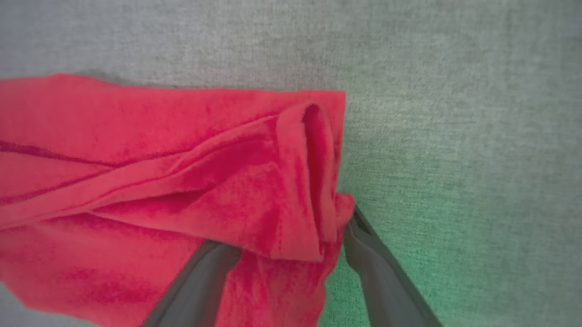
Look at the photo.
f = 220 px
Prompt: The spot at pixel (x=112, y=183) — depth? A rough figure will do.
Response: Somewhere near 4 inches.

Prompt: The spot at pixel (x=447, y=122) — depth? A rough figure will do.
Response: Somewhere near 3 inches.

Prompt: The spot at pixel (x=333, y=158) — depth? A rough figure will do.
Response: Somewhere near 3 inches.

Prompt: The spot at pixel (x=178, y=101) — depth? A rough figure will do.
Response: Somewhere near 3 inches.

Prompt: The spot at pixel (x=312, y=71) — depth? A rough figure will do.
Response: Somewhere near 3 inches.

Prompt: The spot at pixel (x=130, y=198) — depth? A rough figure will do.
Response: Somewhere near 3 inches.

